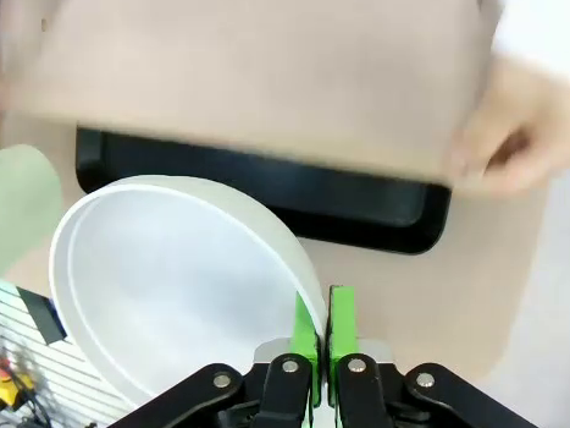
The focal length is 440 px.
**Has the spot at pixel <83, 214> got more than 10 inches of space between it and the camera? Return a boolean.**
false

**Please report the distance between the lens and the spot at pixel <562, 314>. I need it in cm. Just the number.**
128.8

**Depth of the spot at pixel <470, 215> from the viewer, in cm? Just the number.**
40.7

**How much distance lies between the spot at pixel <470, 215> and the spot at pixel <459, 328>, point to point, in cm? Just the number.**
12.4

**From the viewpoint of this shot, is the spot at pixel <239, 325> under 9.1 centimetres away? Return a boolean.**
false

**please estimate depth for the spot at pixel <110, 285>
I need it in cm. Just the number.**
17.4

